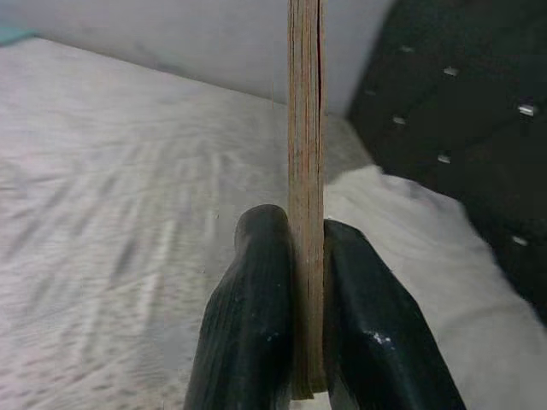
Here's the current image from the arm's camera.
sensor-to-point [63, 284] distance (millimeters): 481
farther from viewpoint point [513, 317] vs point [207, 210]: point [207, 210]
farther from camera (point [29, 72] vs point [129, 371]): point [29, 72]
